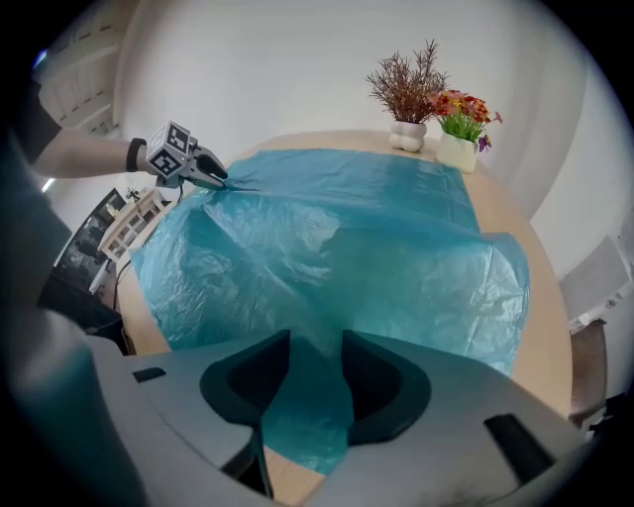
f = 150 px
distance camera pixel (x=377, y=152)
Give it in cm. Just the number. -> 35.5
what is distance of the bag seen at (x=348, y=248) to the camera
Give it in cm. Just the number. -> 16.1
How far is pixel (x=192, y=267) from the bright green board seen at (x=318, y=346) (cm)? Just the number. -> No bright green board visible.
From pixel (x=240, y=309), how far is pixel (x=350, y=352) (cm)? Just the number. -> 11.1
